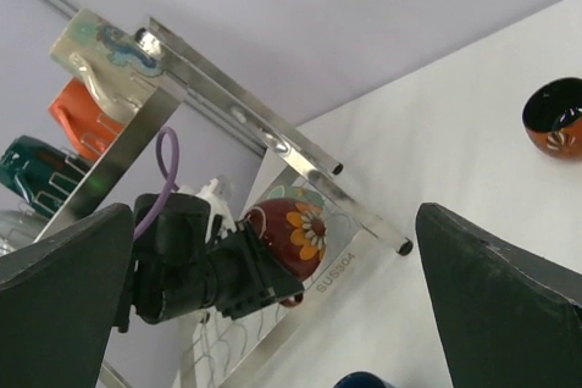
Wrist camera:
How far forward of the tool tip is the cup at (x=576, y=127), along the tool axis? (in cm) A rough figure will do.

Approx. 23 centimetres

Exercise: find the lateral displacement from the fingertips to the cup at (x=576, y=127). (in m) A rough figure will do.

0.29 metres right

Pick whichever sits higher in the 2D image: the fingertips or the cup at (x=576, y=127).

The cup at (x=576, y=127)

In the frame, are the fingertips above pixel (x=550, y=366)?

Yes

